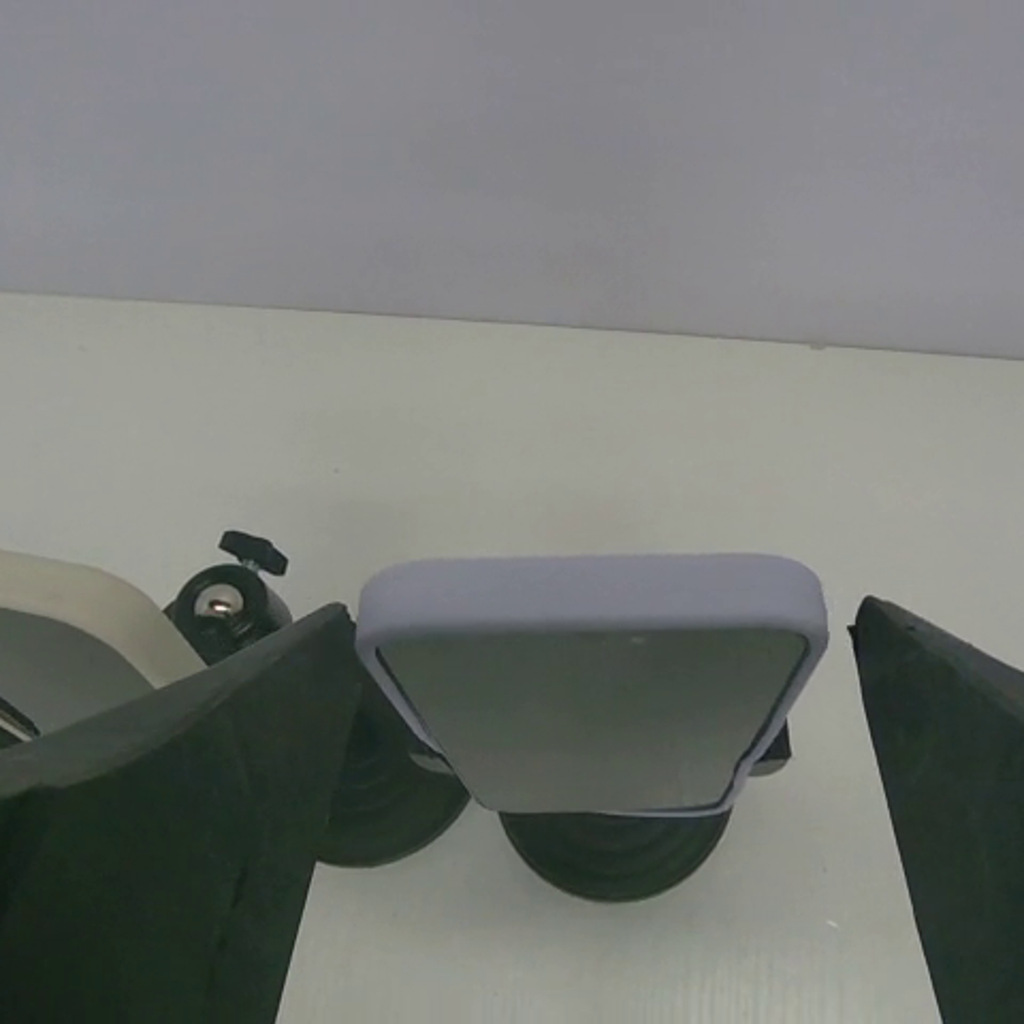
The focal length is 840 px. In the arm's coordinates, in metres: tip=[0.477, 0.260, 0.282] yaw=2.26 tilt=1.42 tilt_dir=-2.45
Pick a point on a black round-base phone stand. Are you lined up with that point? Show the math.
Black round-base phone stand: pixel (606, 858)
Spot straight below the gripper: (609, 621)
Offset right in the image ≈ -0.006 m
Offset up in the image ≈ -0.003 m
Image right, in the arm's axes = (cos(yaw), sin(yaw)) = (cos(2.26), sin(2.26)) = (-0.636, 0.772)
Image up, in the arm's axes = (-sin(yaw), cos(yaw)) = (-0.772, -0.636)
Move = offset right × image right + offset up × image up = -0.006 × (-0.636, 0.772) + (-0.003) × (-0.772, -0.636) = (0.006, -0.003) m
New position = tip + move = (0.477, 0.260) + (0.006, -0.003) = (0.483, 0.257) m
Length of the move = √(0.006² + (-0.003)²) = 0.007 m
Lined up (within 0.02 m)? 0.007 < 0.02, so yes
